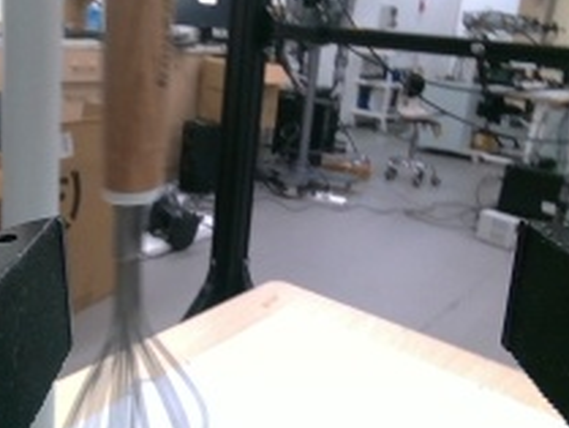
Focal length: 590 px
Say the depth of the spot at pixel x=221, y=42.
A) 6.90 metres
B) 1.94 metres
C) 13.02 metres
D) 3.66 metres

D

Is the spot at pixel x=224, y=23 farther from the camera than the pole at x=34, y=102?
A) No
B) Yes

B

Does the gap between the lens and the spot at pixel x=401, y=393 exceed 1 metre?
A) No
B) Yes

A

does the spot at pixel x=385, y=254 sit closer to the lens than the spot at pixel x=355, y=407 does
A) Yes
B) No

B

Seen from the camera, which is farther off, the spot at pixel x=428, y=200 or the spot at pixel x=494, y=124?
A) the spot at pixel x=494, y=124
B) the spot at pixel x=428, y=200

A

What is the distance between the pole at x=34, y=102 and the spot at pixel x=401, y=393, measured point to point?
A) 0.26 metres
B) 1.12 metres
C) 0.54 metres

C

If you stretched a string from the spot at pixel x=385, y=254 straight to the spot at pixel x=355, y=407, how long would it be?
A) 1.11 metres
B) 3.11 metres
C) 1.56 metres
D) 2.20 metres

D

